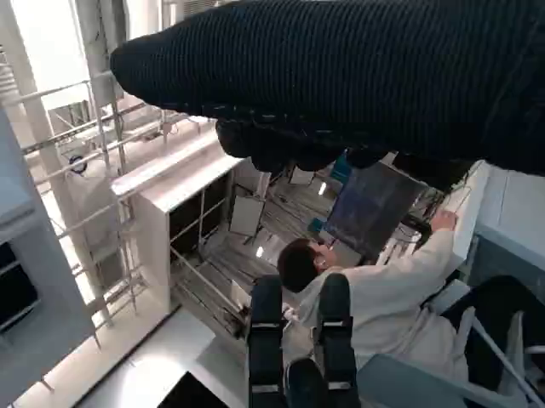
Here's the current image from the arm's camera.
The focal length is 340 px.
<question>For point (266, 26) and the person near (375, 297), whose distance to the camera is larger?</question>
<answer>I think the person near (375, 297).</answer>
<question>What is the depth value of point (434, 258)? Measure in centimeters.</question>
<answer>88.4cm from the camera.</answer>
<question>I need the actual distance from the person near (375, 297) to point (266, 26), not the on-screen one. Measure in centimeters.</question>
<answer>That's roughly 88.4cm.</answer>
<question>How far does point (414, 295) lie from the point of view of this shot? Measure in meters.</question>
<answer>0.882m, roughly.</answer>
